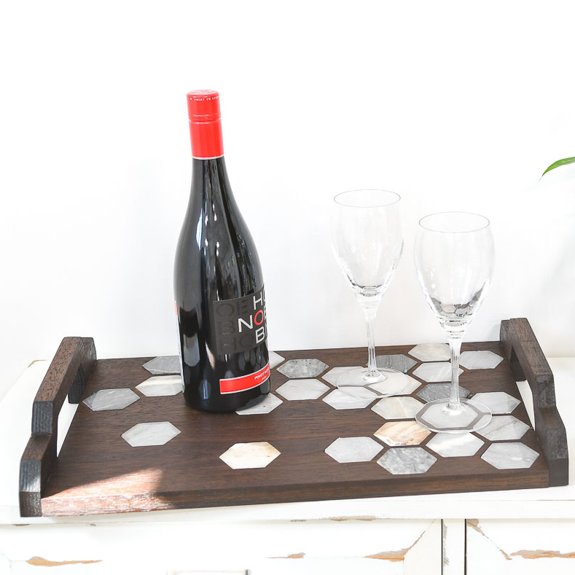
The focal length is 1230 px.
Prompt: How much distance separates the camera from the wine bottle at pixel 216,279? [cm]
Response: That's 116.3 cm.

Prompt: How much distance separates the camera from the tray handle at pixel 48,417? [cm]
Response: That's 109.7 cm.

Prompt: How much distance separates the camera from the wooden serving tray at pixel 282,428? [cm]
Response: That's 115.3 cm.

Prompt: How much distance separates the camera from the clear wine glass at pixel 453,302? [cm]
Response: That's 112.8 cm.

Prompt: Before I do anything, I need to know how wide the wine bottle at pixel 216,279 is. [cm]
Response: I'd put it at 8.3 cm.

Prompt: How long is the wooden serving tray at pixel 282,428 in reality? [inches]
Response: That's around 19.0 in.

